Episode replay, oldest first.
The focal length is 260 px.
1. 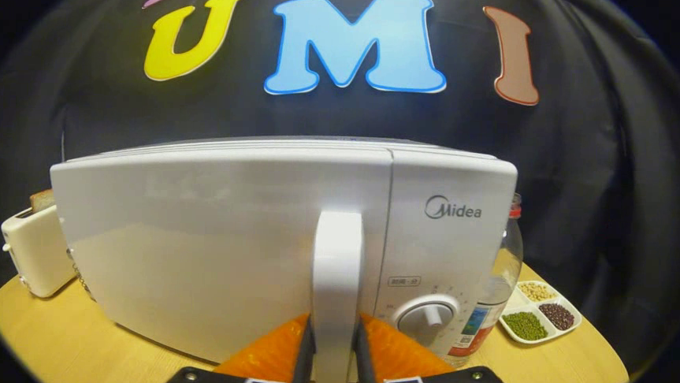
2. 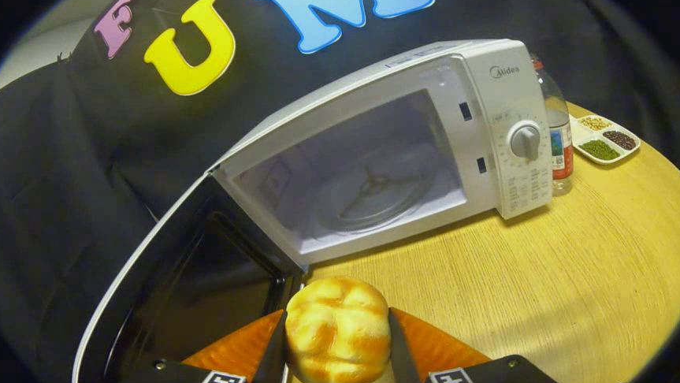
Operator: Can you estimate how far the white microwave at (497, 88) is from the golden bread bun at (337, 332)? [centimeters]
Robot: ~25.4 cm
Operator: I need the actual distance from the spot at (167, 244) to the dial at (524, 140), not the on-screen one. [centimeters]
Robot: ~37.0 cm
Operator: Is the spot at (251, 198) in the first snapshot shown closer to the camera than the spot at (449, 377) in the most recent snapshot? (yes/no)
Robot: no
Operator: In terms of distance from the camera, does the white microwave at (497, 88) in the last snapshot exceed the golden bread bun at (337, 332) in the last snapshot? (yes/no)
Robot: yes
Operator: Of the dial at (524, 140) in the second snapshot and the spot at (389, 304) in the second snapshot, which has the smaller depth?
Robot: the dial at (524, 140) in the second snapshot
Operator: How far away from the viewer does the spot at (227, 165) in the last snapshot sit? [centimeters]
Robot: ~28.3 cm
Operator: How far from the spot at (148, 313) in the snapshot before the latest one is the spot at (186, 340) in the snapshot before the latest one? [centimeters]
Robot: ~4.3 cm
